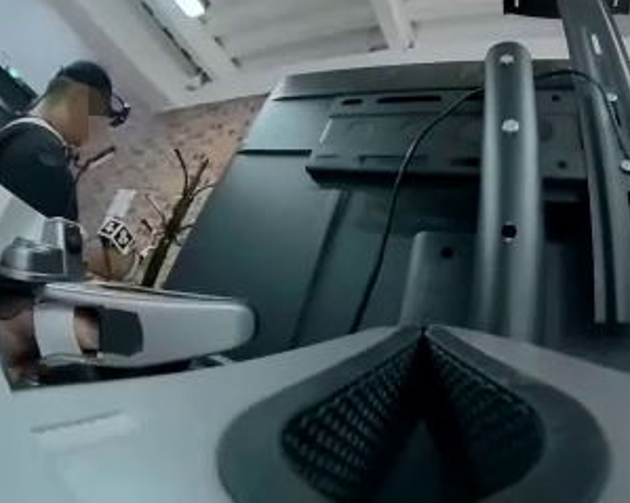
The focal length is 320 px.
### Give me the depth of the point at <435, 203>. Report lengths in meters.
0.33

### Is the camera closer to the point at <361, 127> than to the point at <500, 215>? Write 1 for yes and 0 for no.
0

### Work out how far the point at <144, 163> is from the camera's viewpoint. Report lengths in meters.
2.42

### Please estimate how far the point at <192, 108> lies from the point at <435, 203>. Report lengths in meters.
2.56

### Checking: how far is the point at <416, 43> from my camera right now in meters?
1.58

### How far away from the viewer does the point at <180, 127> sit in meters?
2.36

